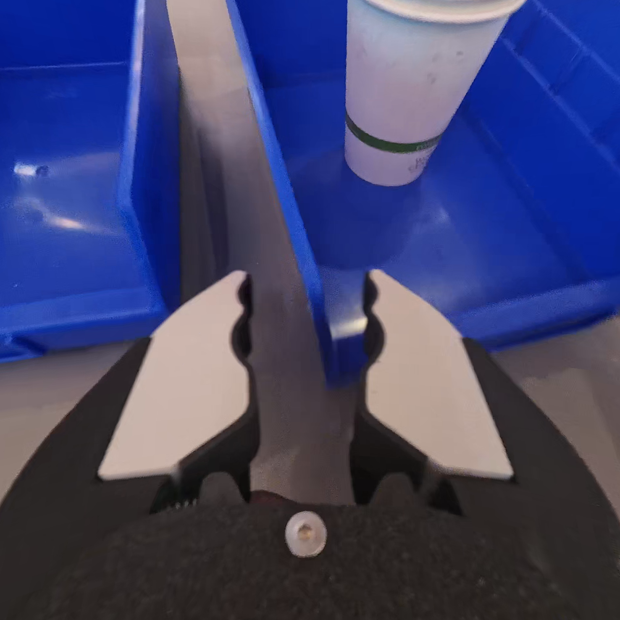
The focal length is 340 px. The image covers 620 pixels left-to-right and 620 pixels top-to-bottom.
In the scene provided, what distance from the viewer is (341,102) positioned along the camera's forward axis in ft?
0.93

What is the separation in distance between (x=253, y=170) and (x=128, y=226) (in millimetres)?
159

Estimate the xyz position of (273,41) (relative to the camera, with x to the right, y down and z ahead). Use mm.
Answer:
(-30, -220, 269)

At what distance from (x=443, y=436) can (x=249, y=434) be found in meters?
0.04

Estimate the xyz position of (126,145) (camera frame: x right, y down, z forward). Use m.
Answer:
(-0.065, -0.058, 0.118)

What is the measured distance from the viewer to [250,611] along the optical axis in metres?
0.04

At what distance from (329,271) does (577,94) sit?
7.54 inches

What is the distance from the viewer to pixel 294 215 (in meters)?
0.11

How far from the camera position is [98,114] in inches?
10.52

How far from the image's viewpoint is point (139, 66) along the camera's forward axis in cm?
13.7

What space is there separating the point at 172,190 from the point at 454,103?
0.17 metres

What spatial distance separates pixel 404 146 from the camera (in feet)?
0.69

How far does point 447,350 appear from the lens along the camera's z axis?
88mm

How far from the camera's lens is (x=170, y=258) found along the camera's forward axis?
17.7 cm

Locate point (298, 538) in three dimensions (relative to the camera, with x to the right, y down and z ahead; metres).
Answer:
(-0.002, 0.035, 0.053)

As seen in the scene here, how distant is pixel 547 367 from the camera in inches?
7.64
